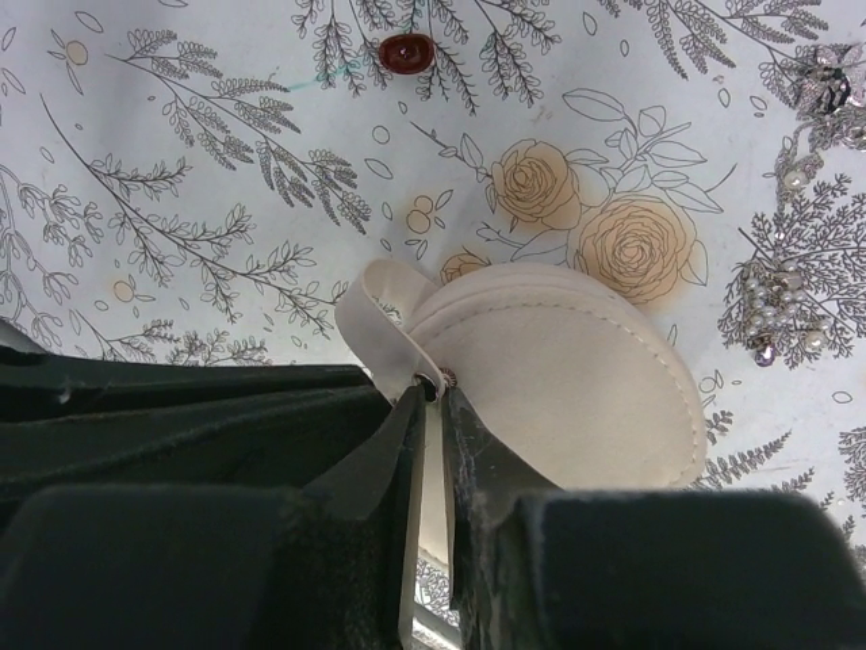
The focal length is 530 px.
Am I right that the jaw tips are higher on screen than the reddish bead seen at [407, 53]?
No

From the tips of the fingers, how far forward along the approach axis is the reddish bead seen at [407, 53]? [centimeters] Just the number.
9.4

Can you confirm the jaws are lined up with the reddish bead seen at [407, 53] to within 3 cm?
No

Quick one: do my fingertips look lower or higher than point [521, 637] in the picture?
Higher

